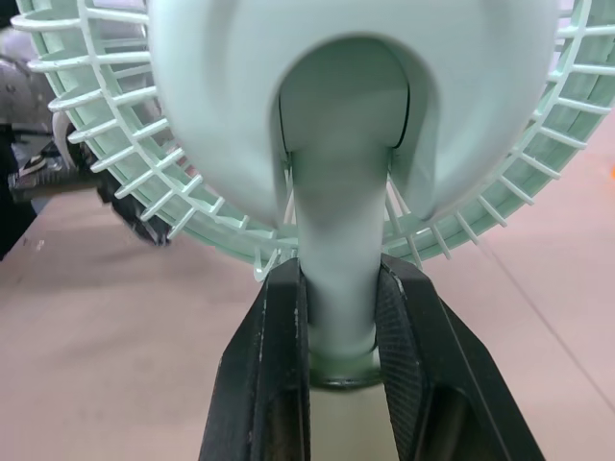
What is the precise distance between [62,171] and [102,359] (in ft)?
0.355

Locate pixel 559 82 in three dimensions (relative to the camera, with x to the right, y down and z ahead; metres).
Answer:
(0.060, -0.036, 0.088)

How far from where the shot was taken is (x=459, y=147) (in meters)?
0.057

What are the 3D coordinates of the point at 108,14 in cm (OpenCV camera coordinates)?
(-4.3, -4.7, 8.0)

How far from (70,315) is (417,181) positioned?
254 mm

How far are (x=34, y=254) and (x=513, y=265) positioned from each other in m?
0.363

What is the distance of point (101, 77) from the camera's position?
0.280 feet

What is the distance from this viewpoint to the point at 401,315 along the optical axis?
0.219 feet

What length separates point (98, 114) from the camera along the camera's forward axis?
9.1cm

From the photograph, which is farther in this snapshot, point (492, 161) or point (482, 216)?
point (482, 216)

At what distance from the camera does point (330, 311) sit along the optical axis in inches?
3.30

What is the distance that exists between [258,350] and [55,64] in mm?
77

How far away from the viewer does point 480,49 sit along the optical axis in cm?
5.3

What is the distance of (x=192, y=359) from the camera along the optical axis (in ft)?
0.698

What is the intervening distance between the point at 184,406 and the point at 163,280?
0.099 metres

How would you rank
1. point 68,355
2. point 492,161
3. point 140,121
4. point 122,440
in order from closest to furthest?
point 492,161
point 140,121
point 122,440
point 68,355

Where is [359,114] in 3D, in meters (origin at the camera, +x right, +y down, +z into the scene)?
(0.008, -0.019, 0.061)

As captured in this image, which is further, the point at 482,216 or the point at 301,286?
the point at 482,216

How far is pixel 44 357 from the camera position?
0.709 ft

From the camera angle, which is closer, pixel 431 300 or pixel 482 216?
pixel 431 300

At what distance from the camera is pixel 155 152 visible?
96 millimetres

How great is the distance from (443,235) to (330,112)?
6.1 centimetres

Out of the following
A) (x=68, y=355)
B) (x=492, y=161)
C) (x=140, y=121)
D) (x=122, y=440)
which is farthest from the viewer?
(x=68, y=355)
